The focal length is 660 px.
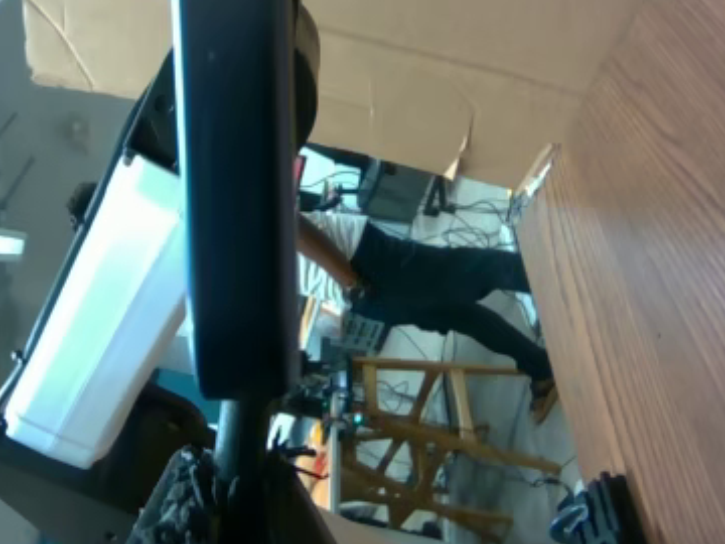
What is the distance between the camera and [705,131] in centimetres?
58.2

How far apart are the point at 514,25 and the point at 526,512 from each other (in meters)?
2.262

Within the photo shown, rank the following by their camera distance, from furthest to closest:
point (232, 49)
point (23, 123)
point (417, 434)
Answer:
point (23, 123)
point (417, 434)
point (232, 49)

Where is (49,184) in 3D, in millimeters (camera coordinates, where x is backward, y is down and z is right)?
(-4771, -682, -2446)

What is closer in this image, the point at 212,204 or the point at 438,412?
the point at 212,204

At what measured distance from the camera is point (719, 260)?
53.6 centimetres

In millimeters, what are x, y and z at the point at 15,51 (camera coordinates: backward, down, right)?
(-4022, -1488, -2332)

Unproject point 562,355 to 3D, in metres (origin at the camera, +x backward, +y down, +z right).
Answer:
(-0.719, 0.085, 0.200)

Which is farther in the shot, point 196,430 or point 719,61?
point 719,61

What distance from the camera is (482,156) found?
0.848 meters

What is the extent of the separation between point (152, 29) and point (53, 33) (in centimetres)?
12.3

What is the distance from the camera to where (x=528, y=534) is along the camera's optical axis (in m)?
2.577

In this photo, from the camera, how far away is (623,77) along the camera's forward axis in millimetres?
728

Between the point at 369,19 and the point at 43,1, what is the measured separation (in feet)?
1.211

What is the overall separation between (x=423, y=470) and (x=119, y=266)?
102.29 inches

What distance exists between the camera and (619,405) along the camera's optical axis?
610mm

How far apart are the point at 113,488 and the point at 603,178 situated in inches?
22.95

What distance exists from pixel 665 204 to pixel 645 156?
2.67 inches

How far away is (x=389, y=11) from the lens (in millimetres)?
719

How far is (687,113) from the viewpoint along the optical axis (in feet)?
2.004

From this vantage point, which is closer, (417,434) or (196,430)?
(196,430)

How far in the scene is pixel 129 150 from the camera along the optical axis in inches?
9.35

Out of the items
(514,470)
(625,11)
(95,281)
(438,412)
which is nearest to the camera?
(95,281)
